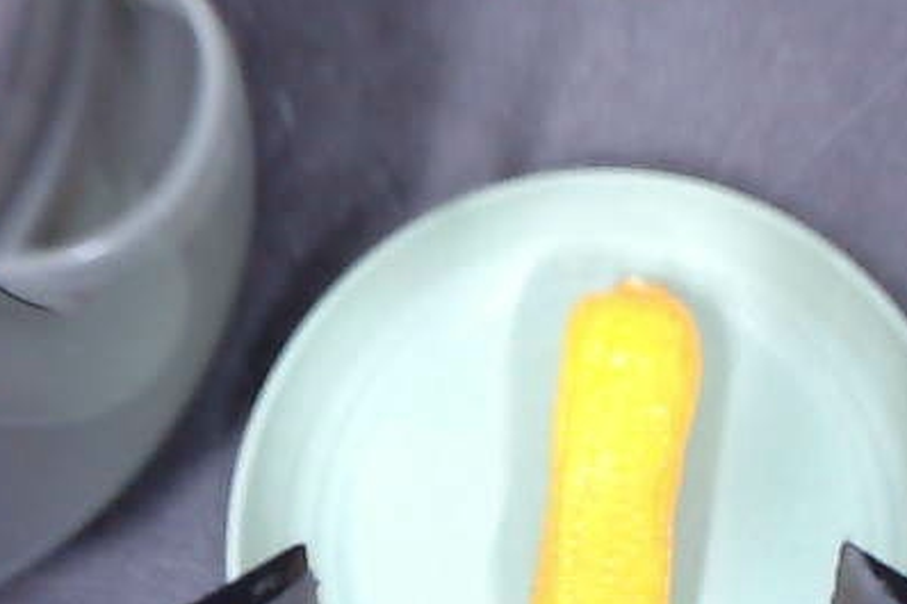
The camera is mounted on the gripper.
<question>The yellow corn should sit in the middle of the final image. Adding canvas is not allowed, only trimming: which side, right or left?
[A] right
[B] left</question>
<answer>B</answer>
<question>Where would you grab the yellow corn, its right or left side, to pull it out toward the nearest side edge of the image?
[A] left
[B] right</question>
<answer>B</answer>
